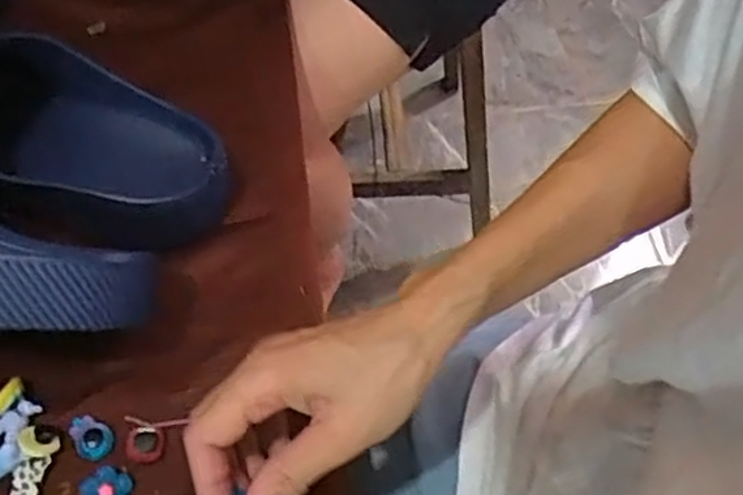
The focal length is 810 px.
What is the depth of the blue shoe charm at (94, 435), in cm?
43.0
